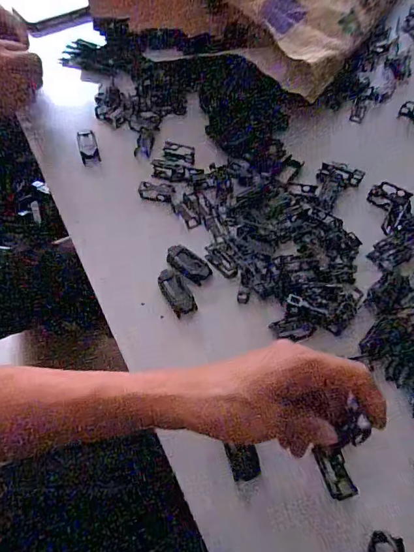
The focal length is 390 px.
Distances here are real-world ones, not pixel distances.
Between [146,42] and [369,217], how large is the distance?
0.448 metres

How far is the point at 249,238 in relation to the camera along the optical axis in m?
0.422

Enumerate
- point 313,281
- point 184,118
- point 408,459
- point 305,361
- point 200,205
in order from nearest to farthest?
point 305,361, point 408,459, point 313,281, point 200,205, point 184,118

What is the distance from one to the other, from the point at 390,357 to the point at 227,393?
192mm

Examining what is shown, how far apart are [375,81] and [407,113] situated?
0.273 ft

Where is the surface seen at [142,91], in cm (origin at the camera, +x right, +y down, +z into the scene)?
(-9.1, -26.2, 55.7)

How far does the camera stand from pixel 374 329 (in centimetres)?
37.0

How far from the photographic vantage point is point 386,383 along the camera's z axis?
347 mm

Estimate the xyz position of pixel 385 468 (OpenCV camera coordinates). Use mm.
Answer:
(141, 153, 312)

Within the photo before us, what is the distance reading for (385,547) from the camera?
0.879ft

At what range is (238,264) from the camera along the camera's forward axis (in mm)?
404

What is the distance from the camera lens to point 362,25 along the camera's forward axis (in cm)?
58.4

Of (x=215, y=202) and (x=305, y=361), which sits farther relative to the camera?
(x=215, y=202)

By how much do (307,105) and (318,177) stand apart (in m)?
0.122

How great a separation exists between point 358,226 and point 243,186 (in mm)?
137

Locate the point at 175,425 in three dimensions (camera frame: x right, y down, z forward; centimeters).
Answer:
(-2.0, 9.7, 25.5)

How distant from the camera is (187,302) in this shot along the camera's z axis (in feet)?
1.237

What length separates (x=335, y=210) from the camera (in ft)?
1.477

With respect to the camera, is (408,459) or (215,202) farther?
(215,202)

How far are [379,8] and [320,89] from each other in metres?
0.216

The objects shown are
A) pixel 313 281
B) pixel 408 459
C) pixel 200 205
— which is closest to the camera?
pixel 408 459

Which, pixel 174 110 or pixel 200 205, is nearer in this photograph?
pixel 200 205

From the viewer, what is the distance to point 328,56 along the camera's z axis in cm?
51.5
